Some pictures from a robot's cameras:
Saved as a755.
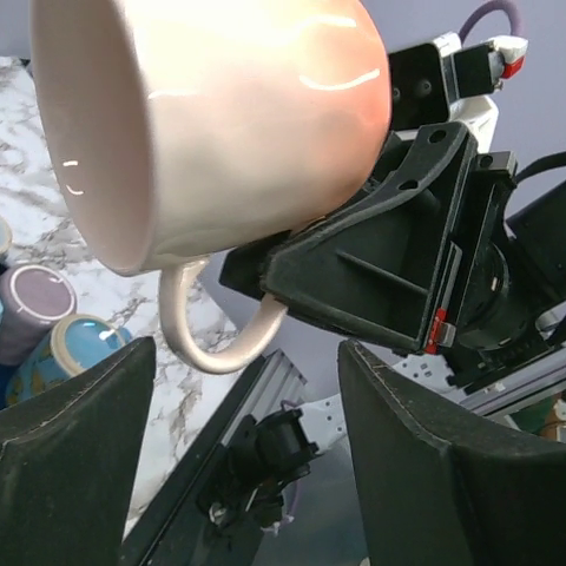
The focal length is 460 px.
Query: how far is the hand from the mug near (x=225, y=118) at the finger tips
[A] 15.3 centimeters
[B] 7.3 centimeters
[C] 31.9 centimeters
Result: B
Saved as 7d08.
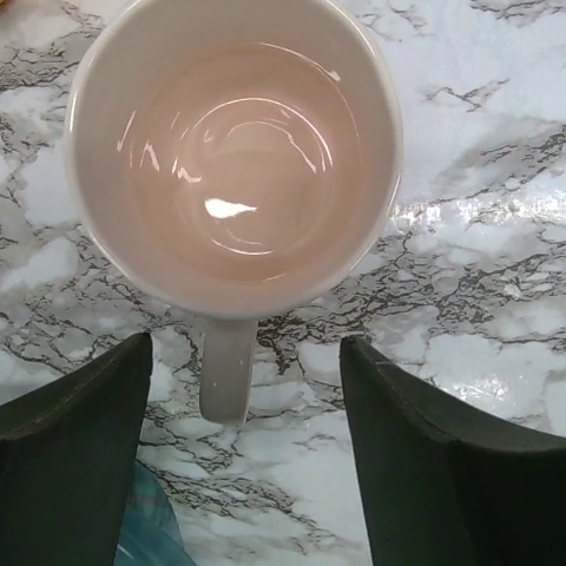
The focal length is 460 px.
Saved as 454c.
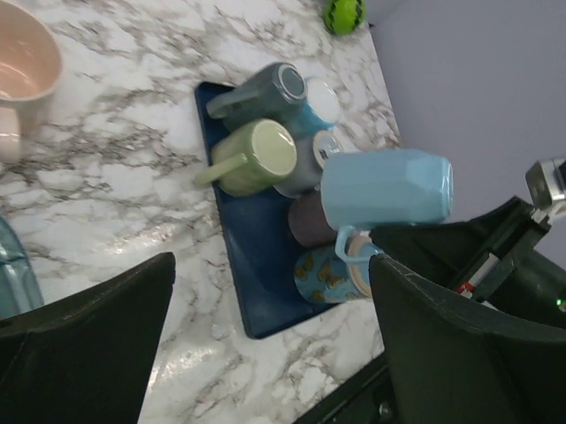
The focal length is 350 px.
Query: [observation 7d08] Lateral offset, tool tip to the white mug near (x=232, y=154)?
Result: Left by 0.7 centimeters
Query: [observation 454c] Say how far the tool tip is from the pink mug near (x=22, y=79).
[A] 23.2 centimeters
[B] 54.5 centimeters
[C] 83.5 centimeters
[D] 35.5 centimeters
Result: D
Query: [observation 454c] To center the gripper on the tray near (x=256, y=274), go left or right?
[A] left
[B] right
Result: A
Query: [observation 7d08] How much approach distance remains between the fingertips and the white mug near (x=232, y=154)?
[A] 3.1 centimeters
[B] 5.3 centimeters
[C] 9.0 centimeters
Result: C
